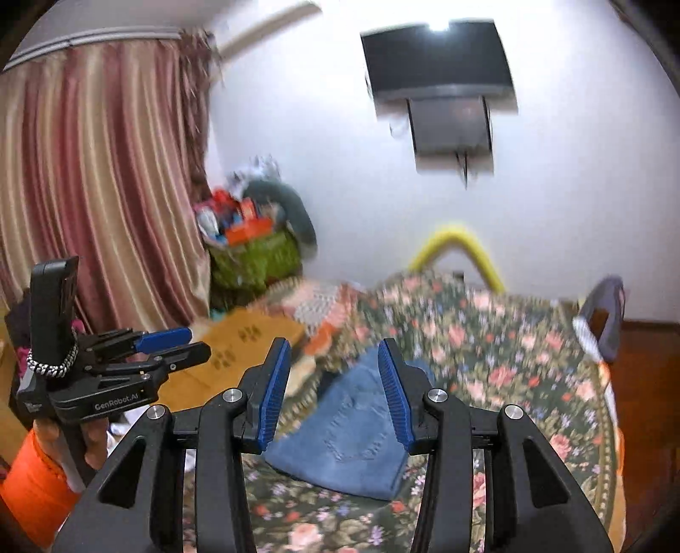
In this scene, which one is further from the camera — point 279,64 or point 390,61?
point 279,64

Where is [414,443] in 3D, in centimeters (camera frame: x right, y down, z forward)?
(2.4, 4.7, 6.4)

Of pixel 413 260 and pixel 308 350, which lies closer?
pixel 308 350

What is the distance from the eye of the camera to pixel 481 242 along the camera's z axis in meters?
1.26

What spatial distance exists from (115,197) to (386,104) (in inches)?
62.77

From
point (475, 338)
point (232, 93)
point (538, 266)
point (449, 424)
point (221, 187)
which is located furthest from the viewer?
point (221, 187)

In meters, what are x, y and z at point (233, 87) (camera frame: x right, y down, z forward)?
(-0.738, -1.462, 1.467)

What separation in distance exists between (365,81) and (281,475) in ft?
5.41

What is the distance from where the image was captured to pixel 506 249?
1191mm

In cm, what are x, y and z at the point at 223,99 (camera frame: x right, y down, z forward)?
(-84.6, -142.9, 155.0)

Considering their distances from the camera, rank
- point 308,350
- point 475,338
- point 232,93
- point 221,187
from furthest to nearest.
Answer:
1. point 221,187
2. point 232,93
3. point 308,350
4. point 475,338

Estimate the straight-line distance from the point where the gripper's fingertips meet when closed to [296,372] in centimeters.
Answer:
57.3

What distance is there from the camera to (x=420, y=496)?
260 millimetres

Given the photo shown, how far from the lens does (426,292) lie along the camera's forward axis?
0.69 m

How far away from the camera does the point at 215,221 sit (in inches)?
65.27

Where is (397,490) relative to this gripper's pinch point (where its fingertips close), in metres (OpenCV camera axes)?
(0.089, 0.252, 0.143)

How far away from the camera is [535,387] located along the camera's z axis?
380mm

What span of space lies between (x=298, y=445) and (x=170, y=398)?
0.46 metres

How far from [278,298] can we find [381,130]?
3.373 feet

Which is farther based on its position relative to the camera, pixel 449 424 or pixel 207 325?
pixel 207 325

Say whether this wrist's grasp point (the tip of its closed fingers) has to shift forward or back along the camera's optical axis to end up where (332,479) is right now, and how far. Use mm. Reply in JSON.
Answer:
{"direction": "forward", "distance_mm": 178}

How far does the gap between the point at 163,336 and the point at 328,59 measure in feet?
5.38

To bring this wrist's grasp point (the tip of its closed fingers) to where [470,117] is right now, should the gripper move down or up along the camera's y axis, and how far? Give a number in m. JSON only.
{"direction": "up", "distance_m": 0.815}

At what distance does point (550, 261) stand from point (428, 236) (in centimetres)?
75.0

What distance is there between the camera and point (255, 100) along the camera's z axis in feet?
4.77

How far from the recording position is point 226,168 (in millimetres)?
1829

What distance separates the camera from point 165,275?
4.528 ft
